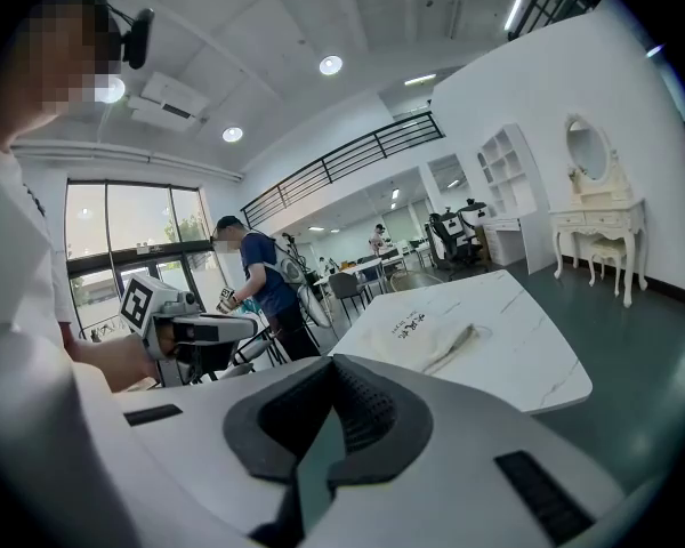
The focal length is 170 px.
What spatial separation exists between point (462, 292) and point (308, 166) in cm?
502.2

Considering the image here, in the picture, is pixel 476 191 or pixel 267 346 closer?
pixel 267 346

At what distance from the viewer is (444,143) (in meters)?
3.279

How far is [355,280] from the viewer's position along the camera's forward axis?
2.531 meters

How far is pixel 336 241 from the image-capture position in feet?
24.281

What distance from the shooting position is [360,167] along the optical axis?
158.18 inches

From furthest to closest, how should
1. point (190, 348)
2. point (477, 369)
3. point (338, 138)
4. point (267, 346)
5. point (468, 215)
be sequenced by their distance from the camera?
point (338, 138) → point (468, 215) → point (267, 346) → point (477, 369) → point (190, 348)

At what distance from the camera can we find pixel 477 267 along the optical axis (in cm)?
267.3

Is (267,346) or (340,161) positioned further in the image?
(340,161)

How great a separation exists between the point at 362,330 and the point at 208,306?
4.589 metres

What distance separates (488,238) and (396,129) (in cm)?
352.5

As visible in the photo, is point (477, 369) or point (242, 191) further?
point (242, 191)

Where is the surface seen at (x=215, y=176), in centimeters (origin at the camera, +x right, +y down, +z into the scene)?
(-407.0, -313.9, 427.4)

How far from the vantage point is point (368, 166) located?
390.6 centimetres

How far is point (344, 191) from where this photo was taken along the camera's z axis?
4.196m

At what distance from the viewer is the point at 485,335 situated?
393 mm

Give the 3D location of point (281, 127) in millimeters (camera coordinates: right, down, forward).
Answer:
(-1772, -4356, 3979)

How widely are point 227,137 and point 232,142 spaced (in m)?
0.826

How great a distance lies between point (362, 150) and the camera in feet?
12.952

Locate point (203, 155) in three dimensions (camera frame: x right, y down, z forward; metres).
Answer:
(-4.165, -3.576, 3.659)

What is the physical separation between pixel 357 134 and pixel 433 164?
215.9 centimetres

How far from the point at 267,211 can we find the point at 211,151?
8.817 feet

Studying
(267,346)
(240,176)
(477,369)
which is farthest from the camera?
(240,176)
